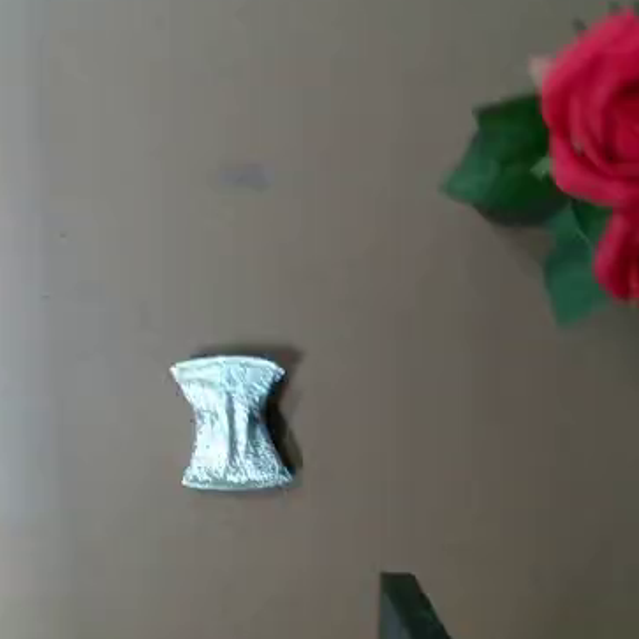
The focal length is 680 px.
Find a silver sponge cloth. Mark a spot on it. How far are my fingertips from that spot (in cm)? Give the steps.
Where the fingertips would meet: pixel (183, 581), depth ≈ 15.6 cm
Silver sponge cloth: pixel (231, 421), depth ≈ 57.6 cm
Forward = object depth − fingertip depth = 57.6 − 15.6 = 42.0 cm
Right of the fingertips ≈ 1.8 cm
Down from the fingertips ≈ 1.2 cm
Straight-line distance = √(forward² + right² + down²) = √(42.0² + 1.8² + 1.2²) = 42.1 cm
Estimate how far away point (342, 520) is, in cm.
60.3
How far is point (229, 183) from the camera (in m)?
0.566
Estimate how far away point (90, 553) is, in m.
0.616
